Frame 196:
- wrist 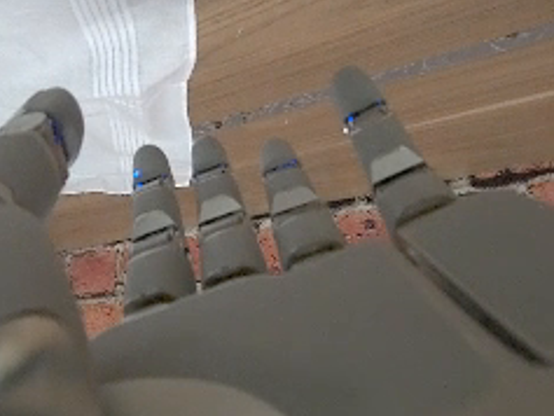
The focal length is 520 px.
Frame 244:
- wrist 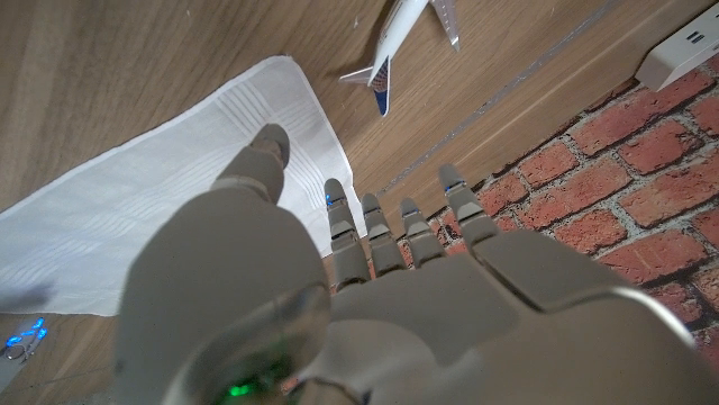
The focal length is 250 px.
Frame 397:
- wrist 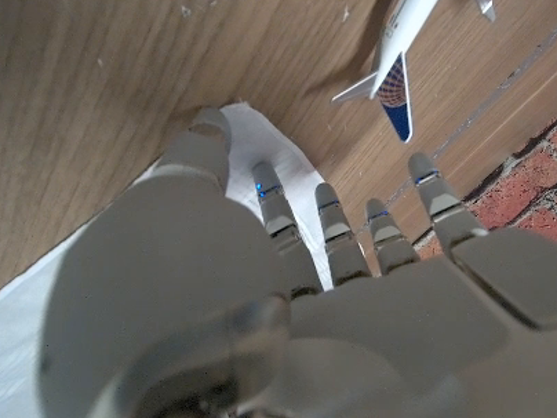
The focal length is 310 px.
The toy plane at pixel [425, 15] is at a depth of 133 mm.
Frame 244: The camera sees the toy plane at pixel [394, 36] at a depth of 175 mm.
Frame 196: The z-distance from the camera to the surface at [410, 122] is 456 mm.
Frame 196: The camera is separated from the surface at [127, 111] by 353 mm.
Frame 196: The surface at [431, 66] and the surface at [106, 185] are 304 mm apart.
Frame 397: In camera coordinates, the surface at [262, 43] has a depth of 132 mm.
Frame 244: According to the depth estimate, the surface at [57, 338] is 359 mm from the camera.
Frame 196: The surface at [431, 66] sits 374 mm from the camera.
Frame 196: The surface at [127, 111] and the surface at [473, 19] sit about 220 mm from each other.
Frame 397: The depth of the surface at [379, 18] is 150 mm.
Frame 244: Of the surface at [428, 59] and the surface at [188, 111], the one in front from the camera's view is the surface at [188, 111].
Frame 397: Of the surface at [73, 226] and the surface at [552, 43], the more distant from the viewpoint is the surface at [552, 43].
